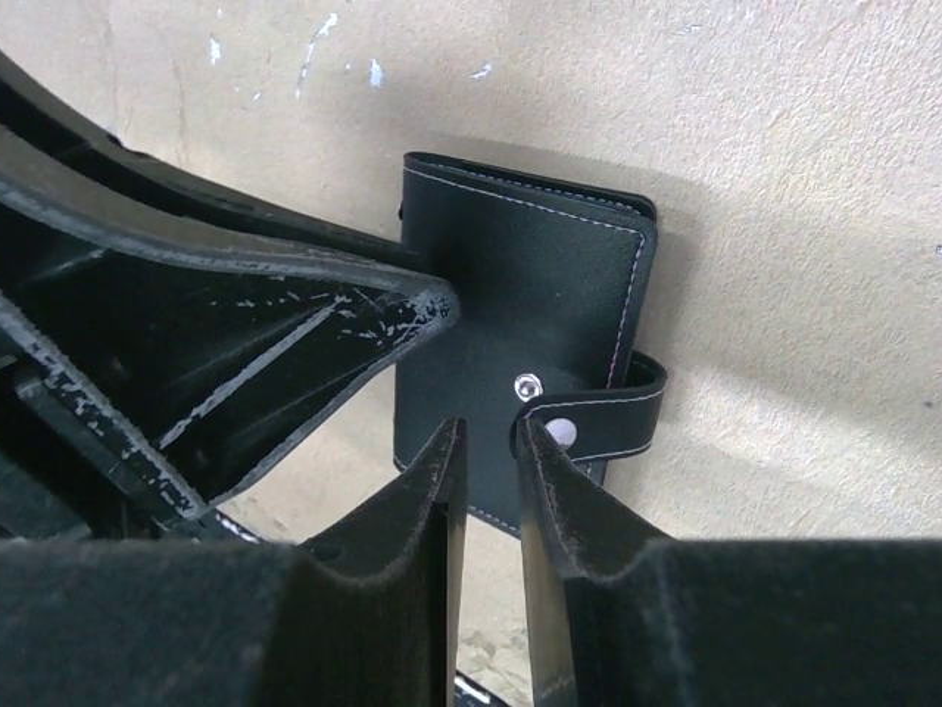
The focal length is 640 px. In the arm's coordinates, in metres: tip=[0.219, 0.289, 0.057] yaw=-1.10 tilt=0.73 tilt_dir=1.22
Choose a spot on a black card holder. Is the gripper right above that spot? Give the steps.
Black card holder: at (539, 243)
Spot straight below the gripper: (549, 385)
Gap right in the picture ≈ -0.005 m
Gap up in the picture ≈ 0.037 m
Picture right, in the arm's axes = (cos(yaw), sin(yaw)) = (cos(-1.10), sin(-1.10)) = (0.454, -0.891)
Picture up, in the arm's axes = (-sin(yaw), cos(yaw)) = (0.891, 0.454)
Move = gap right × picture right + gap up × picture up = -0.005 × (0.454, -0.891) + 0.037 × (0.891, 0.454) = (0.031, 0.021) m
Goal = tip + move = (0.219, 0.289) + (0.031, 0.021) = (0.250, 0.310) m
Length of the move = √(0.031² + 0.021²) = 0.037 m
Lined up (within 0.02 m)? 0.037 ≥ 0.02, so no
